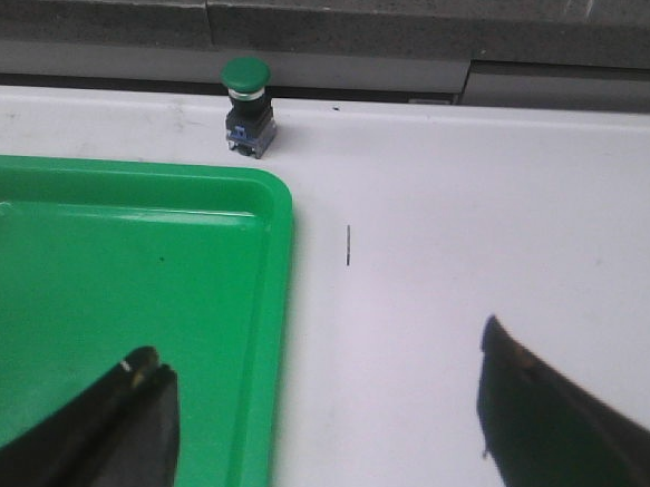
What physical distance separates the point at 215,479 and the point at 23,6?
15.34 inches

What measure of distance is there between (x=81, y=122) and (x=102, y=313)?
7.98 inches

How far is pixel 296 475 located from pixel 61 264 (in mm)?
221

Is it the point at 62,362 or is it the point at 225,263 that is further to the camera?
the point at 225,263

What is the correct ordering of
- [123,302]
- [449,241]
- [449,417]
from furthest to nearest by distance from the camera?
[449,241]
[123,302]
[449,417]

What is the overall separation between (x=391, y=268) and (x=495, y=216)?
0.100 meters

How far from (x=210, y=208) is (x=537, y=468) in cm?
36.2

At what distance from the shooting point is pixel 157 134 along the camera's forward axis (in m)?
0.479

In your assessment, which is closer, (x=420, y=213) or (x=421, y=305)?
(x=421, y=305)

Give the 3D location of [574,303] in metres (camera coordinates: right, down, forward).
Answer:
(0.175, 0.042, 0.392)

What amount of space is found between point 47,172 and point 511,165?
37.2 cm

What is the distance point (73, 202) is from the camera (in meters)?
0.424

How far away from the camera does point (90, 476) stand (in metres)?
0.079

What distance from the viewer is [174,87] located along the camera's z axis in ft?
1.690

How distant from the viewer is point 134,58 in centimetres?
48.7

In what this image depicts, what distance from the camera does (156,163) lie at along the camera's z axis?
16.44 inches

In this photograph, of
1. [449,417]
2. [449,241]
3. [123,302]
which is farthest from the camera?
[449,241]

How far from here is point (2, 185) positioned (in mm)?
415

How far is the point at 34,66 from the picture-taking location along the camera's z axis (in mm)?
499

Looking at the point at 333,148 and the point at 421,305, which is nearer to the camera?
the point at 421,305

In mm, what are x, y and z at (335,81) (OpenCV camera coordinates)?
(9, -150, 508)

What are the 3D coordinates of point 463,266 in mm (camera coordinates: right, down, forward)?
(102, 17, 407)

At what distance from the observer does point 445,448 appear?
1.079ft
